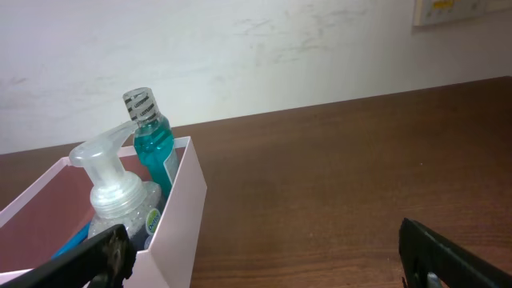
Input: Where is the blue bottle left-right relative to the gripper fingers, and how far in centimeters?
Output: 11.2 cm to the left
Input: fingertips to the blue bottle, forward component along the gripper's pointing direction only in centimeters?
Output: 19.2 cm
